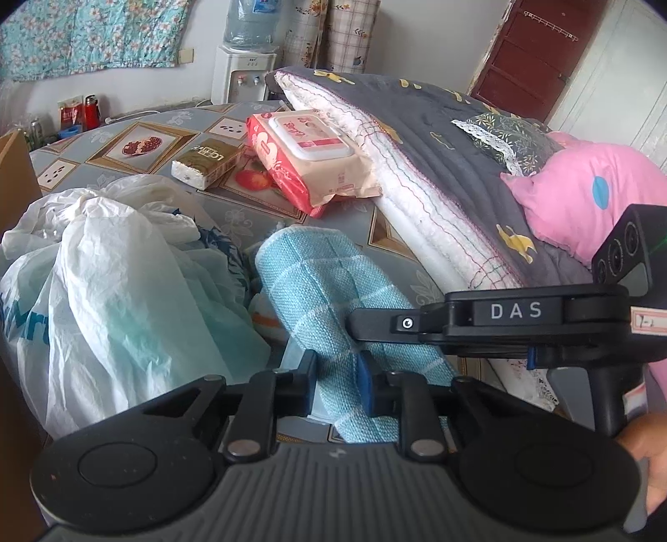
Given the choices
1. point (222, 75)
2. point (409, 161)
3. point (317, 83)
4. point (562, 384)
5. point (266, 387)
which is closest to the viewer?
point (266, 387)

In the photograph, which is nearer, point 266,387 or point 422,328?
point 266,387

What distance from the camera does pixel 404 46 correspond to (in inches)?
66.78

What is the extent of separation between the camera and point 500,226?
0.39 m

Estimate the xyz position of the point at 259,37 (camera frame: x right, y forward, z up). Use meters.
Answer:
(-0.373, 1.121, 1.196)

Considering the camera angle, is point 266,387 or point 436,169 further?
point 436,169

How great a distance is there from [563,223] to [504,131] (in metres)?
0.28

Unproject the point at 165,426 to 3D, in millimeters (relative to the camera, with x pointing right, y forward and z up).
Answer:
(-41, 61, -34)

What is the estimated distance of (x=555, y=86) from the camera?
166.4cm

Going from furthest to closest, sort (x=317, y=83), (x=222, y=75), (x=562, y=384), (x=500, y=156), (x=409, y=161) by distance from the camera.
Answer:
(x=222, y=75), (x=500, y=156), (x=317, y=83), (x=409, y=161), (x=562, y=384)

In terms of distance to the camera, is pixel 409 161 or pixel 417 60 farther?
pixel 417 60

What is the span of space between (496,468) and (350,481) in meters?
0.03

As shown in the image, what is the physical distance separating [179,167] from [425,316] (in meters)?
0.33

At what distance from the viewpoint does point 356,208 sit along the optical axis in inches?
14.76

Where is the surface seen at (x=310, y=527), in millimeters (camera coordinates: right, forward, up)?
(-4, 40, -40)

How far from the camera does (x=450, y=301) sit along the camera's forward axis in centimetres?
12.4

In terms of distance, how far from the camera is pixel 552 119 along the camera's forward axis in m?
1.83

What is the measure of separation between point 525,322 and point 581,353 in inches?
2.20

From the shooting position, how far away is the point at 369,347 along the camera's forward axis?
164 mm

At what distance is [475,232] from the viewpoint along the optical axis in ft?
1.02

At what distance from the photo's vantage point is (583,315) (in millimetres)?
89

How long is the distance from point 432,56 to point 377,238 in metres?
2.38

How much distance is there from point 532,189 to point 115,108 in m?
1.90
